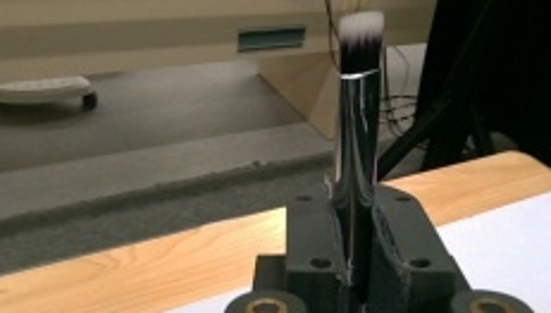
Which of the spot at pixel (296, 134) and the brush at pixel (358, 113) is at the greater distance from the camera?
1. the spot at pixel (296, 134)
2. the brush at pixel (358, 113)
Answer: 1
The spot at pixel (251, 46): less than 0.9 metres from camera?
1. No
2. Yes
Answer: 1
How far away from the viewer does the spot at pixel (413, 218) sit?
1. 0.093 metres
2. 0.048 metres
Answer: 1
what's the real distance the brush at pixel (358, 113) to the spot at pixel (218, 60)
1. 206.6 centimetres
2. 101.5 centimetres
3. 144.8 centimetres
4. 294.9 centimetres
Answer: 3
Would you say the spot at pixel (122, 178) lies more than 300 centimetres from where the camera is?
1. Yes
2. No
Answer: 2
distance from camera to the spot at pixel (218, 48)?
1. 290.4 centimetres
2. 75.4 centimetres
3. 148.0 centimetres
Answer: 3
